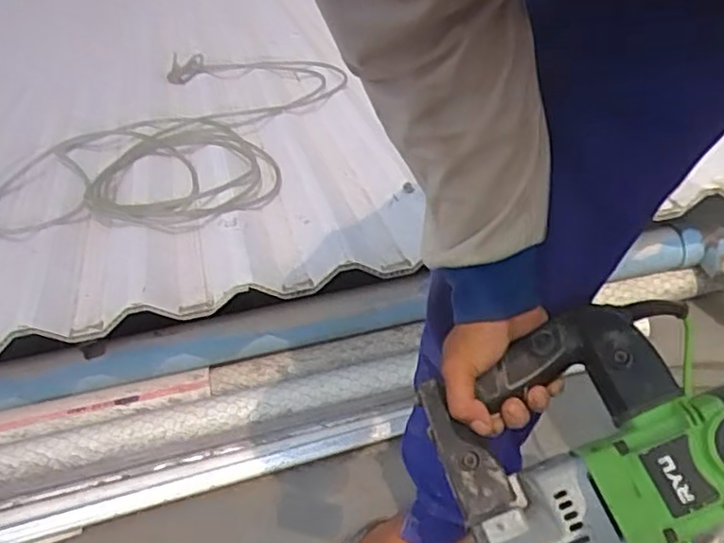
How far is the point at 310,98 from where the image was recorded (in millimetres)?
1637

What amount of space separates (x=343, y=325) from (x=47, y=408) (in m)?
0.545

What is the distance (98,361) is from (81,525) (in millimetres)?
281

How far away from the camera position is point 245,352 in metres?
1.234

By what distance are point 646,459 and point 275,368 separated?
81.6 cm

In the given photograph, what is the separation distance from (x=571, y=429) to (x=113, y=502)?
735mm

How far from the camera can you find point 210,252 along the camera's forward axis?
1.089m

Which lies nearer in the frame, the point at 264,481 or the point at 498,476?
the point at 498,476

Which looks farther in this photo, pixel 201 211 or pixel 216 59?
pixel 216 59

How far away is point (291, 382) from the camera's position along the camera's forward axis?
1.186 metres

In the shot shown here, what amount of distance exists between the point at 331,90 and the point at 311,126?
0.190m

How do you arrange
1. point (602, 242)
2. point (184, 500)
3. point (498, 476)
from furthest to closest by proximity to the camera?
point (184, 500), point (602, 242), point (498, 476)

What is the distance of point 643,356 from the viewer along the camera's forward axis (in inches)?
20.72

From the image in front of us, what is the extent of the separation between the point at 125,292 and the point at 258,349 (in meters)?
0.312

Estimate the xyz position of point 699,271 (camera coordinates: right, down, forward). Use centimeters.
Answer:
(68.3, 0.1, 133.3)

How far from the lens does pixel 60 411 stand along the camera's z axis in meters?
1.149

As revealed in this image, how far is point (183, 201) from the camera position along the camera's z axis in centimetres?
125.7

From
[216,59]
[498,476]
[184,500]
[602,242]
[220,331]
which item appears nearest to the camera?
[498,476]

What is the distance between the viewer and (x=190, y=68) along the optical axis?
1.882 m

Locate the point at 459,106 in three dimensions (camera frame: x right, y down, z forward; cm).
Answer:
(6.8, -11.5, 45.8)

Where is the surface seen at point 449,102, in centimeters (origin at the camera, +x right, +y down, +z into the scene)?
(6.1, -11.8, 46.0)

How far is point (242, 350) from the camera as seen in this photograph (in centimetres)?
121.7

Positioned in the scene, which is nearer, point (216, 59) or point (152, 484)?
point (152, 484)
